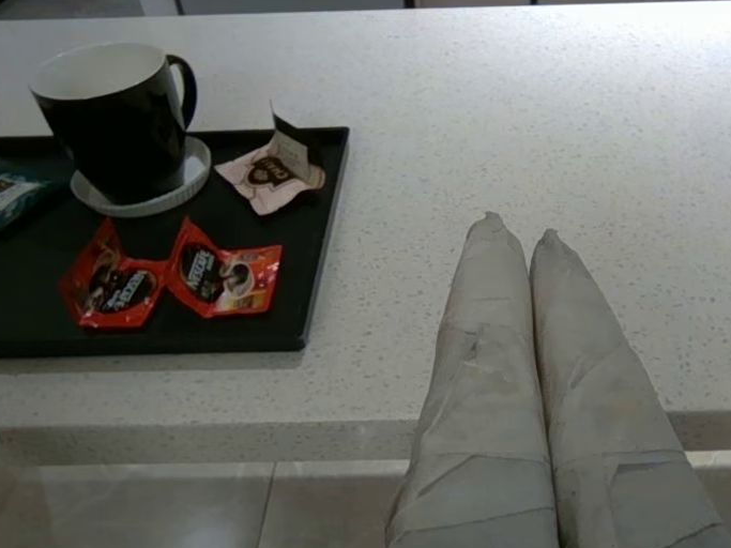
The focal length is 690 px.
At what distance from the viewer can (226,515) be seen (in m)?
1.259

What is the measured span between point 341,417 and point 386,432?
2.5 centimetres

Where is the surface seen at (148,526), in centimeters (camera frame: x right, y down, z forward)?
(-38.1, 44.9, 126.6)

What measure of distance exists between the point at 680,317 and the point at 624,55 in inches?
13.65

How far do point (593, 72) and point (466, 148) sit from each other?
17.1 centimetres

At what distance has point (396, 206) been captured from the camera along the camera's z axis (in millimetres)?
492

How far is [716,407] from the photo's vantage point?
33.6cm

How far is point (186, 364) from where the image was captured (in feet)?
1.331

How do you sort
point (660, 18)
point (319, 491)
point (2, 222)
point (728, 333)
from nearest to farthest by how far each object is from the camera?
1. point (728, 333)
2. point (2, 222)
3. point (660, 18)
4. point (319, 491)

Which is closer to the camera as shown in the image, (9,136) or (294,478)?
(9,136)

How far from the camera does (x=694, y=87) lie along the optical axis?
577 mm

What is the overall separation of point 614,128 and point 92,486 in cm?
118.1

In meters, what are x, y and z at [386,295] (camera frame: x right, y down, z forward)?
(0.014, 0.014, 0.425)

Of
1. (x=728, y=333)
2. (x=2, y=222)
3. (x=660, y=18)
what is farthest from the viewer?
(x=660, y=18)

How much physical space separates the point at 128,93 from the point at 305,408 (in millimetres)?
249

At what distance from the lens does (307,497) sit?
126.1 cm

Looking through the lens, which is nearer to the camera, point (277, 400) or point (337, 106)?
point (277, 400)

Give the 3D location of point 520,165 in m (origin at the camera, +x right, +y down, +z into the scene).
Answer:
(0.117, -0.082, 0.514)

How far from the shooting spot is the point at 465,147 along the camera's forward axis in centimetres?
53.8

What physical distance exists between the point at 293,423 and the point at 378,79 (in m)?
0.374

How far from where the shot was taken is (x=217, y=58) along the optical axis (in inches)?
27.13

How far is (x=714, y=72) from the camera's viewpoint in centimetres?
59.3

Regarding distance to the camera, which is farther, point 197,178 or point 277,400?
point 197,178
